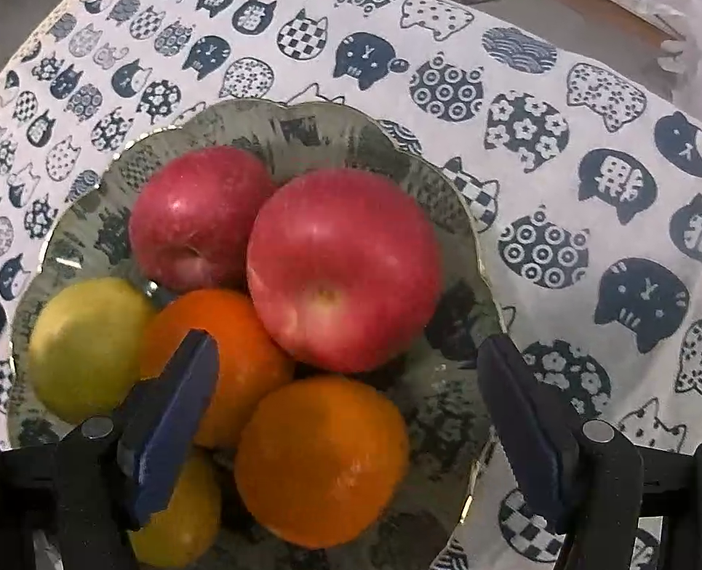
the surface at (199, 238) range from camera = 18 centimeters
camera depth of the surface at (49, 135) = 30 centimeters
depth order the surface at (14, 174) vs the surface at (388, 121) - farther = The surface at (14, 174)
the surface at (348, 471) observed depth = 13 centimeters
closer to camera (the surface at (236, 549) vs the surface at (471, 556)) = The surface at (471, 556)
the surface at (199, 238) → the surface at (14, 174) length = 27 centimeters
d(the surface at (388, 121), the surface at (348, 471)) = 17 centimeters
